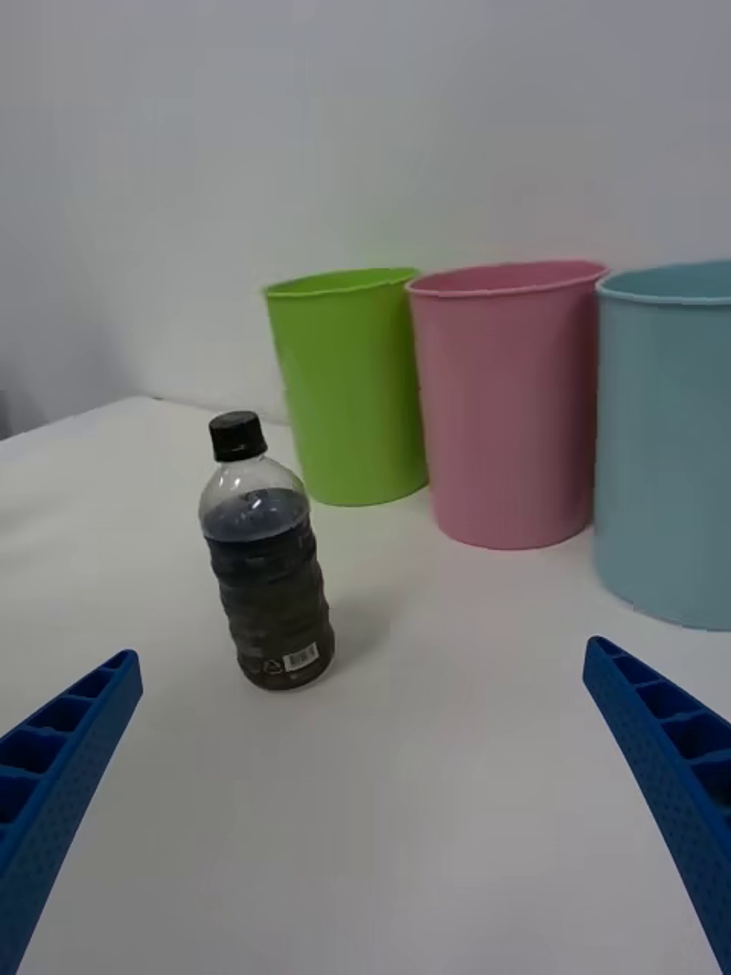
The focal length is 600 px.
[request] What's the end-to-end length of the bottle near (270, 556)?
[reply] 18.6 cm.
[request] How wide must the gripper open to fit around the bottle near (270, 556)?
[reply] 6.6 cm.
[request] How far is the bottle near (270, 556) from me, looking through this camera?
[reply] 35.8 cm.
